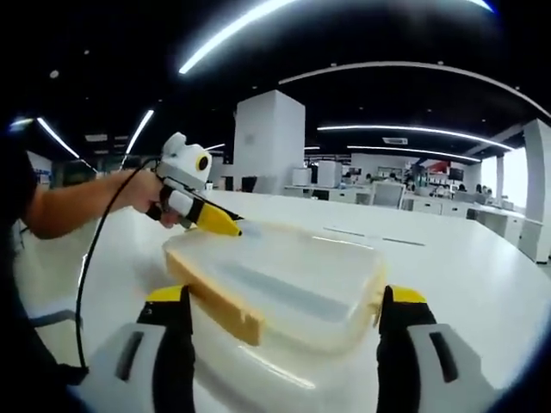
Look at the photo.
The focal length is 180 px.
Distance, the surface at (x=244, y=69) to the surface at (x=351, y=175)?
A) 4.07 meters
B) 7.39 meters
A) 4.07 meters
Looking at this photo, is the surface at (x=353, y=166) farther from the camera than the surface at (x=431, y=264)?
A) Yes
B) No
A) Yes
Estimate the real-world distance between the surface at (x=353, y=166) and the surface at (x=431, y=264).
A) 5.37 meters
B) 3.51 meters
A) 5.37 meters
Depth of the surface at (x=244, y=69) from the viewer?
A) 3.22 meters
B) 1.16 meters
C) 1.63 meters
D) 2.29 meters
D) 2.29 meters
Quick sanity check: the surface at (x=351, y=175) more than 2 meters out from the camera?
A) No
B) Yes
B) Yes
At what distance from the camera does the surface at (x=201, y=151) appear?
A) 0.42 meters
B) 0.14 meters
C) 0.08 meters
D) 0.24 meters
D) 0.24 meters
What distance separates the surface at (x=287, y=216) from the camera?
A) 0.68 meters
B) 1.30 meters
A) 0.68 meters
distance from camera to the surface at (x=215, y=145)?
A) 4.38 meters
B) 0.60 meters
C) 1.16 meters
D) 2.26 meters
A) 4.38 meters
